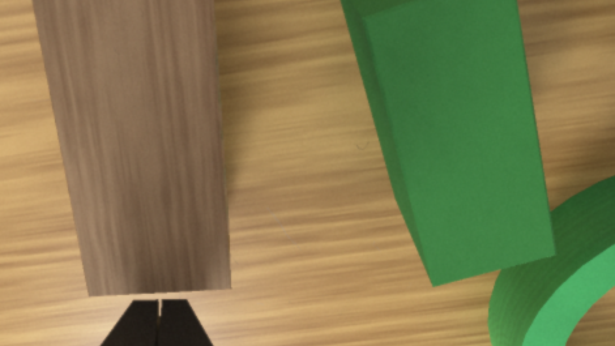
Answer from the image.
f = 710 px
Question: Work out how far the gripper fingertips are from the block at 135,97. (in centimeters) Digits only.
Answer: 6.1

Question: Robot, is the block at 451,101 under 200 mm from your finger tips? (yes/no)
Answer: yes

